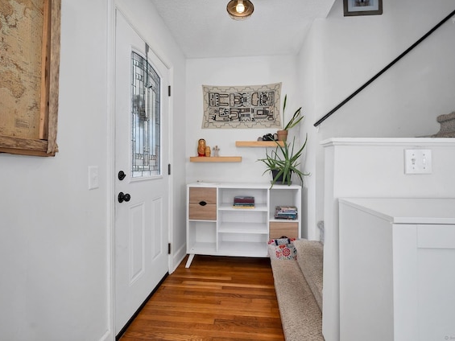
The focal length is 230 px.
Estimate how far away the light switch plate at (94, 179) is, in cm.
121.1
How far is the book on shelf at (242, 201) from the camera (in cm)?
258.8
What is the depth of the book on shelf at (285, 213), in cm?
248.8
